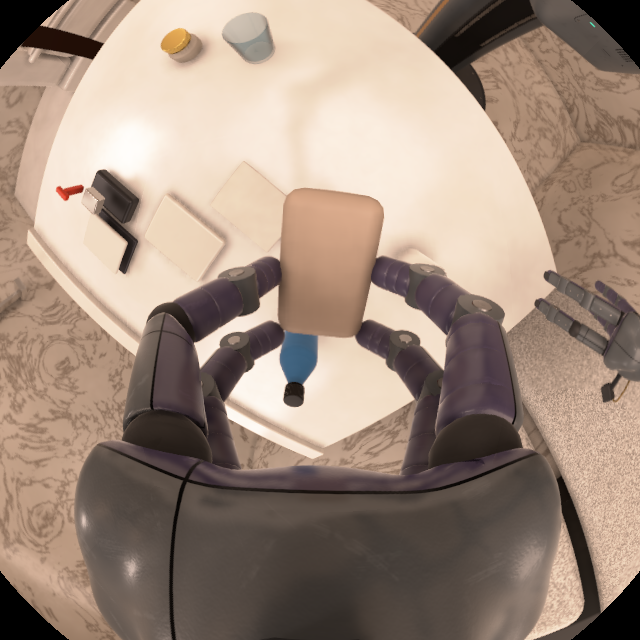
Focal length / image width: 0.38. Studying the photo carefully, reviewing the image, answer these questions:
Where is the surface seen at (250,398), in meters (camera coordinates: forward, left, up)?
(0.638, 0.193, -0.218)

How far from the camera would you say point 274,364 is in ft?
1.857

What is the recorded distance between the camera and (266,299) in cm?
47.5

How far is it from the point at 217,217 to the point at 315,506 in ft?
1.493

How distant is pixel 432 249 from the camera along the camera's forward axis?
413 millimetres

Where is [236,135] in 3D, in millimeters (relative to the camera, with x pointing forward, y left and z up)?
(309, 138, 305)

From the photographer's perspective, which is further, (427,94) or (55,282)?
(55,282)

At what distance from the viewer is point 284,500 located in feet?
0.082

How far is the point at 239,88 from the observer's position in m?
0.260

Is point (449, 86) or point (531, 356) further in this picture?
point (531, 356)

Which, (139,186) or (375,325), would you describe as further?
(139,186)

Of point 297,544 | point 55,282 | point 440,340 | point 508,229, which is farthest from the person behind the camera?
point 55,282

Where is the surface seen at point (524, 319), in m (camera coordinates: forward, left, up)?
(0.662, -0.730, 0.002)

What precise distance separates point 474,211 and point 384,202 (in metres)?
0.182

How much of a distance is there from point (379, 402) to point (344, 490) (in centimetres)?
66.6

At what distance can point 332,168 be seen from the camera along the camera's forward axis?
344 mm

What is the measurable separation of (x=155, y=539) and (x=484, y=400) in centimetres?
6.5

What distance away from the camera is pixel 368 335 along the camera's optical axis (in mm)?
151

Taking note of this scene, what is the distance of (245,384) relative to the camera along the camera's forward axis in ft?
1.993

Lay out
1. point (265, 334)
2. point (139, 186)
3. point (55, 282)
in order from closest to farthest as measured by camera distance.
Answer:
point (265, 334) < point (139, 186) < point (55, 282)

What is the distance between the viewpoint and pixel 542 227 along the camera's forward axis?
36.1 centimetres

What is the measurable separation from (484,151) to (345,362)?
0.539 meters

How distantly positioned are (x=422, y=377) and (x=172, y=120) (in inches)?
20.68
